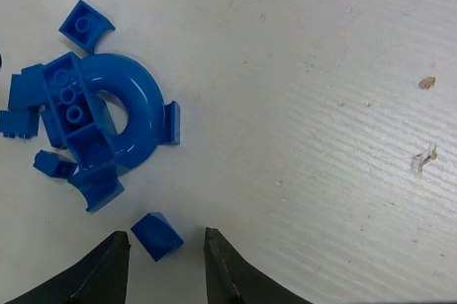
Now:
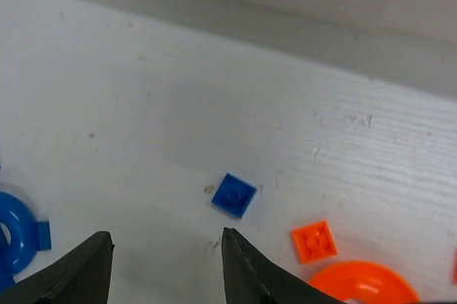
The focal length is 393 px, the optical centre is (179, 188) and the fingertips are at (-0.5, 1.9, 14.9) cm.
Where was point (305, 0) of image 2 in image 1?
out of view
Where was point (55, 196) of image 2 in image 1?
[195, 74]
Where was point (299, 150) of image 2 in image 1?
out of view
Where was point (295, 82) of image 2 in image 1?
out of view
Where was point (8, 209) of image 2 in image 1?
[130, 78]
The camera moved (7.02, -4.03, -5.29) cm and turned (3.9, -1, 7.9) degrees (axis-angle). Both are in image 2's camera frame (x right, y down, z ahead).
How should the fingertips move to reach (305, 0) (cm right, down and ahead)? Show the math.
Match in image 1: out of view, so can't triangulate
Depth ≈ 16.8 cm
Right of the camera ≈ 5.4 cm
Down from the camera ≈ -8.2 cm
From the fingertips = (right, down, depth) - fingertips = (5.4, -8.2, 16.8) - (-0.5, 1.9, 14.9) = (5.9, -10.1, 1.9) cm
Between the fingers? no
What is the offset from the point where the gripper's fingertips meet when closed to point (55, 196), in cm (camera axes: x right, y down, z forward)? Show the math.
Match in image 1: (195, 74)
Lens distortion: small
Without the rotation = (195, 74) rotated by (-3.9, 1, -7.9) degrees = (188, 101)
Parallax in x = 188 - 55 = 133 px
Pixels from centre = 188 - 179 = 9 px
Depth = (focal length · move right - pixels from centre · move ahead) / parallax = (393 · 7.02 - 9 · (-5.29)) / 133 = (2758.86 - (-47.61)) / 133 = 2806.47 / 133 = 21.1 cm
Right of the camera = (x - centre x) · depth / focal length = (55 - 179) · 21.1 / 393 = -6.7 cm
Down from the camera = (y - centre y) · depth / focal length = (196 - 188) · 21.1 / 393 = 0.4 cm
From the fingertips = (right, down, depth) - fingertips = (-6.7, 0.4, 21.1) - (-0.5, 1.9, 14.9) = (-6.2, -1.5, 6.2) cm
Between the fingers? no
